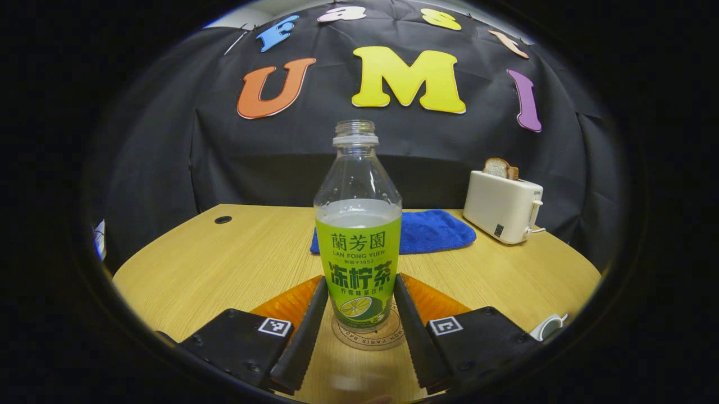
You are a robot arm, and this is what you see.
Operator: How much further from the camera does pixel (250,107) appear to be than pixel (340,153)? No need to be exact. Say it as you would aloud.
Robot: thirteen inches
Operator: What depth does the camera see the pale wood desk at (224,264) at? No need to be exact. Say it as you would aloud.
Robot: nine inches
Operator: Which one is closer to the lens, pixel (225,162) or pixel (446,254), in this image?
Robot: pixel (446,254)
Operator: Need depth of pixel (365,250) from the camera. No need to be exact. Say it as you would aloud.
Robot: four inches
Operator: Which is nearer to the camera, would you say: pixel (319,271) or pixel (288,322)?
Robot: pixel (288,322)
